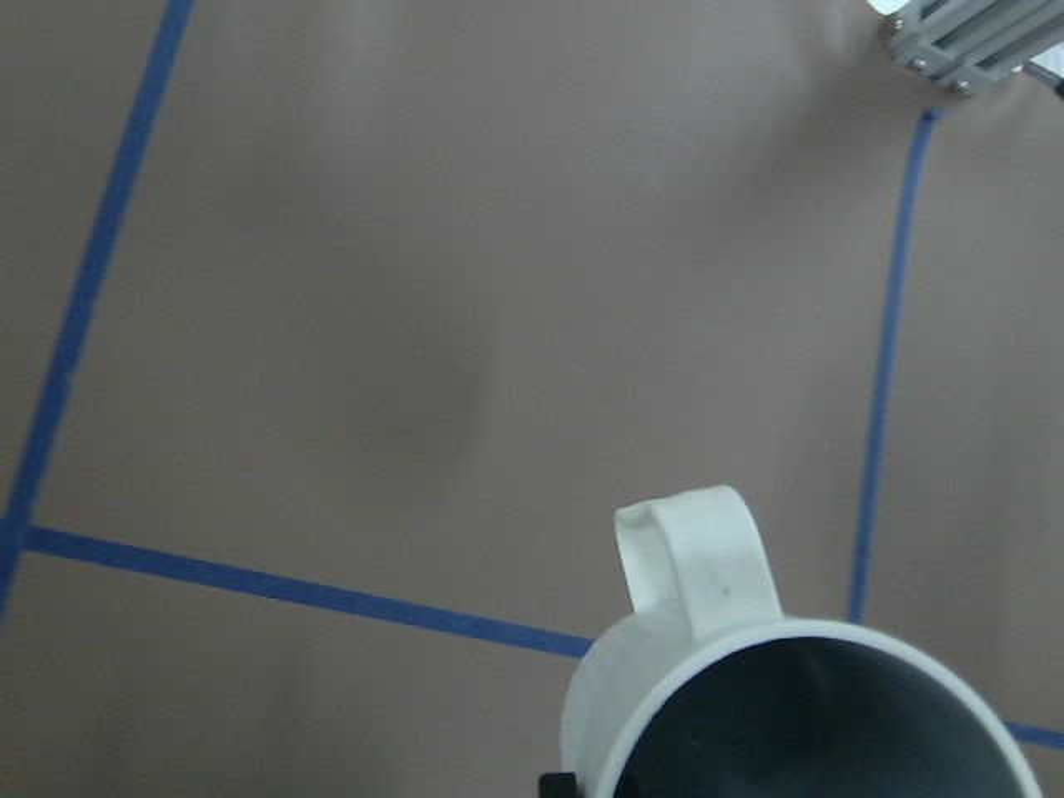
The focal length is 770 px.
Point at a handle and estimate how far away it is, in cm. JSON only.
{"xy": [692, 549], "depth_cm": 16.6}
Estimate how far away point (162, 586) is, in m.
0.323
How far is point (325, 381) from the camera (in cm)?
35.0
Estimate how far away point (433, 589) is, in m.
0.356
